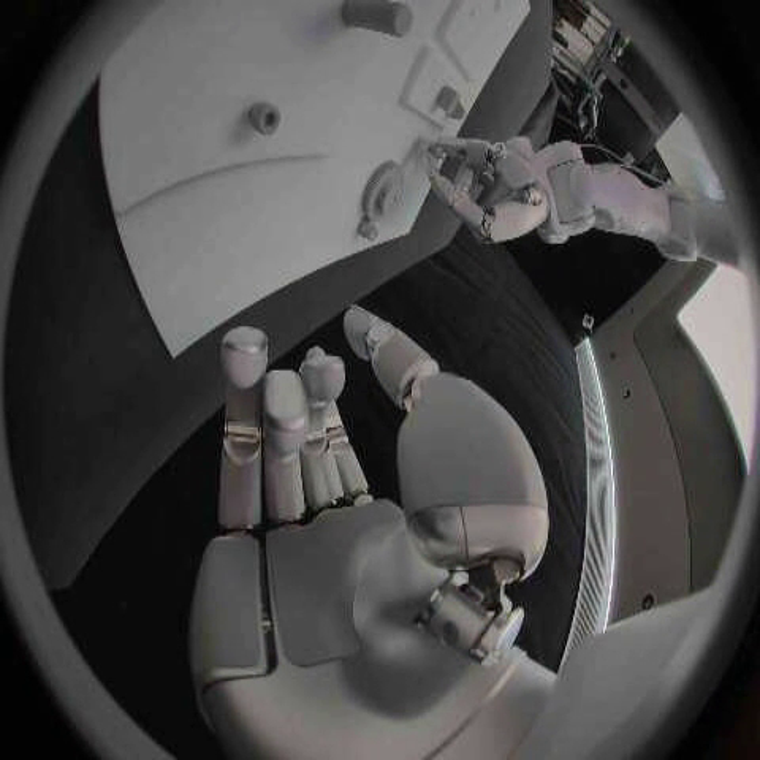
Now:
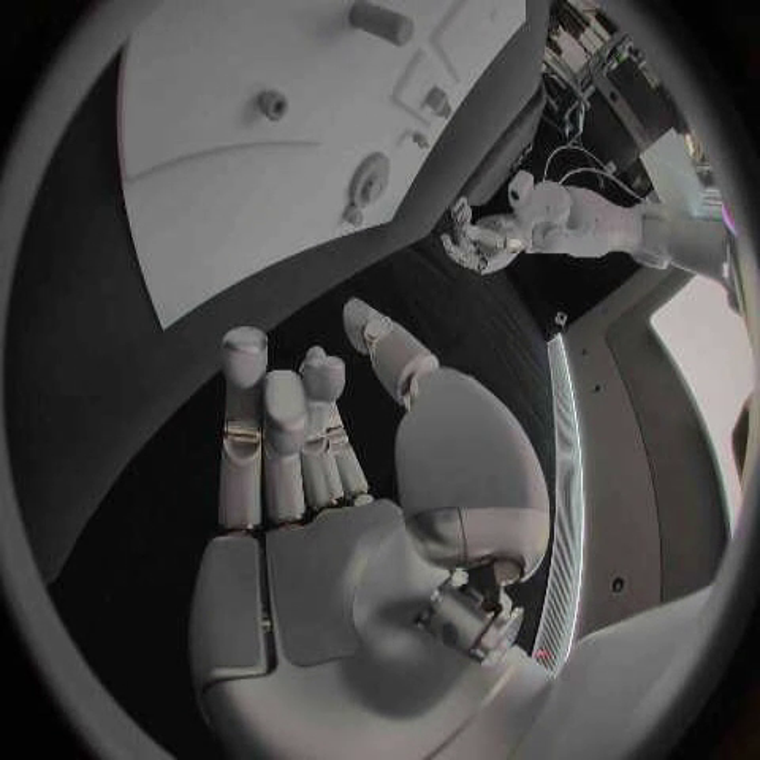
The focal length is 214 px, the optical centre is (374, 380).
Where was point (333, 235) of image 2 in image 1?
[347, 251]
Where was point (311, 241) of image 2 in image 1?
[324, 259]
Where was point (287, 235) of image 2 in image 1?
[298, 255]
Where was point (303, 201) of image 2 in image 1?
[312, 219]
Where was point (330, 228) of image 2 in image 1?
[343, 245]
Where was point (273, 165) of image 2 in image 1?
[275, 183]
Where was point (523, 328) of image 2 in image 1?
[549, 334]
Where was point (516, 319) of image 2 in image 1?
[542, 324]
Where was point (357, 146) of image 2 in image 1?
[365, 156]
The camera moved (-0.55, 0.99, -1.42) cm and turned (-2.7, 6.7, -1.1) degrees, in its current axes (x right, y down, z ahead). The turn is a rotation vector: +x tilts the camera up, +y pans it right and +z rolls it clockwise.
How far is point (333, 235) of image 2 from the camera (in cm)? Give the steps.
Same point in image 1: (347, 251)
Lens distortion: too large to triangulate
Depth by eye ~ 25.1 cm
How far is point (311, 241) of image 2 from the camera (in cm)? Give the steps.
Same point in image 1: (324, 259)
Lens distortion: too large to triangulate
Depth by eye ~ 22.4 cm
